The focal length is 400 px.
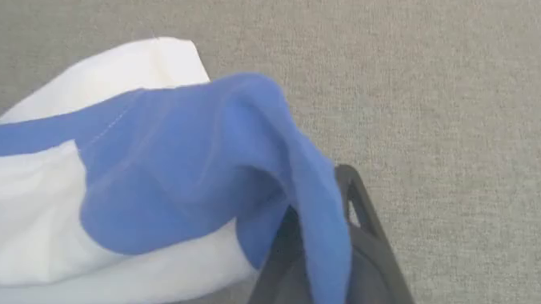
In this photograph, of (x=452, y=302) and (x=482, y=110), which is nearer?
(x=452, y=302)

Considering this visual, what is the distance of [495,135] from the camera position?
0.717ft

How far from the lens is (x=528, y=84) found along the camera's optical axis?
0.229 metres

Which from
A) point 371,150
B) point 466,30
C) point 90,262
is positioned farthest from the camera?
point 466,30

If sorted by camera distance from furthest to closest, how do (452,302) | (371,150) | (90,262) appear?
(371,150) > (452,302) > (90,262)

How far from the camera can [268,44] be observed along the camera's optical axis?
25.2 cm

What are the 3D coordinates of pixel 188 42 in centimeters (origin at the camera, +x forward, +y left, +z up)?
(24.8, 5.0, 6.8)

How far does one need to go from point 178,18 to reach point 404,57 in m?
0.150

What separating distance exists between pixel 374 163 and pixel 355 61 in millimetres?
69

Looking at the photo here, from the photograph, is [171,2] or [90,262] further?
[171,2]

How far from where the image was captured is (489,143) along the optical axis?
21.7 centimetres

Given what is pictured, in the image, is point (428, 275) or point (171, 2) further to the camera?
point (171, 2)

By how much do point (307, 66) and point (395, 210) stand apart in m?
0.102

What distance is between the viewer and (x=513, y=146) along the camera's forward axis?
0.215m

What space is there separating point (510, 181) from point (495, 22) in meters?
0.113

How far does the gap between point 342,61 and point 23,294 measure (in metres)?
0.199

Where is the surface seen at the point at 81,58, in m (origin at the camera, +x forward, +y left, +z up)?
(0.255, 0.117, 0.059)

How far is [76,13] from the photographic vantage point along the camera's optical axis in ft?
0.894

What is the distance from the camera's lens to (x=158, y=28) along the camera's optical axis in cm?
26.2

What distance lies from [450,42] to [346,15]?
70mm

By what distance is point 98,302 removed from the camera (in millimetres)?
161

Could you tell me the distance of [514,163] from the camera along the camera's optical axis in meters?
0.212

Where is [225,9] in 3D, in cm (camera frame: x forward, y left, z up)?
(26.6, 3.0, 9.6)
